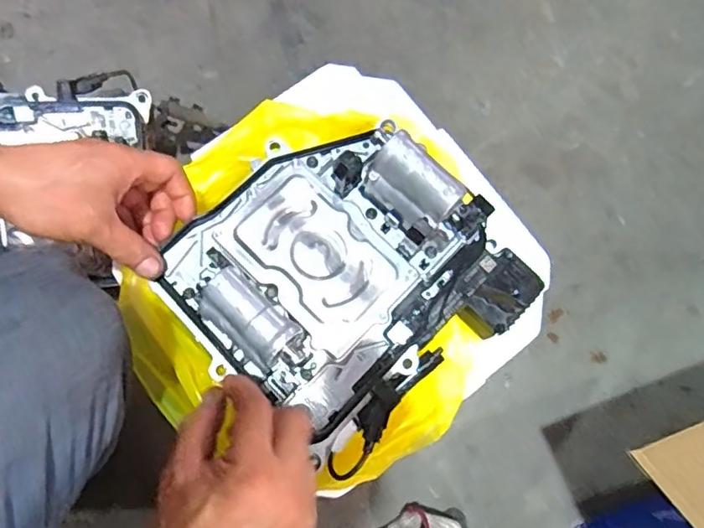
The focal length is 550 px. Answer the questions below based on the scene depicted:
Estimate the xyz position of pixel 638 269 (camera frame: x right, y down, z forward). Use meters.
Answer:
(0.357, 0.007, 0.688)

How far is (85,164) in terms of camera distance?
35.5 centimetres

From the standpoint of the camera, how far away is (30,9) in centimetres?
74.7

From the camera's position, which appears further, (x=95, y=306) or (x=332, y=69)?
(x=332, y=69)

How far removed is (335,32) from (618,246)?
46.5 cm

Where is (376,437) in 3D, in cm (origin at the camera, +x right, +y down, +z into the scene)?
(1.8, 12.8, 40.5)

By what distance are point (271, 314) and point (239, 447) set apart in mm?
84

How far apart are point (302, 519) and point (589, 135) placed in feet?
2.028

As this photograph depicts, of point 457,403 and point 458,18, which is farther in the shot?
point 458,18

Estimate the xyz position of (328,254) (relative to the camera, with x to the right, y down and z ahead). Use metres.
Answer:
(-0.017, -0.007, 0.408)

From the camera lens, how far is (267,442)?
1.010 ft

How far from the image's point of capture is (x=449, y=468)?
0.632 meters

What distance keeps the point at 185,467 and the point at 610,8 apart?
0.771m

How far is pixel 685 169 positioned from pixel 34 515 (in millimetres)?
768

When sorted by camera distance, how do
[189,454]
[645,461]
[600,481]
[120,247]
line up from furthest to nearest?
[600,481] > [645,461] > [120,247] > [189,454]

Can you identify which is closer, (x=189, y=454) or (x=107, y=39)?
(x=189, y=454)

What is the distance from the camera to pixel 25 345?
0.290 m

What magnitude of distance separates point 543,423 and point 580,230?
24.0 centimetres

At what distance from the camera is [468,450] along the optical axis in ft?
2.076

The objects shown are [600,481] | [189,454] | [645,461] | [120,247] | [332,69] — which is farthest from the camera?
[600,481]

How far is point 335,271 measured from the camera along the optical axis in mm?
404

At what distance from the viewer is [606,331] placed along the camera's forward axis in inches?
26.43

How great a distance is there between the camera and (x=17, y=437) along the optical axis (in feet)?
0.940
